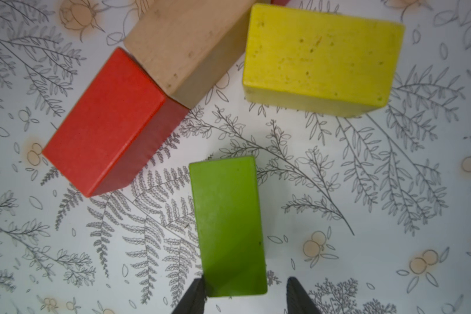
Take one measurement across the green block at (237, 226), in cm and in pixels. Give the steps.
Real span ≈ 3.0 cm
Edges: (197, 231), (261, 224)
Span in the image = √((261 - 197)² + (231 - 224)²) = 64 px
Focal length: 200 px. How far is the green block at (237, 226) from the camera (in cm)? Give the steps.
Depth = focal length × real span / span in the image = 200 × 3.0 / 64 = 9.4 cm
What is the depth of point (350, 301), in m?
0.120
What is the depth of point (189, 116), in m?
0.114
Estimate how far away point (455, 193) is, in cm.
10.9
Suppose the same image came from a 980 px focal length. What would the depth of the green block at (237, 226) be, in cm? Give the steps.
Depth = focal length × real span / span in the image = 980 × 3.0 / 64 = 45.9 cm
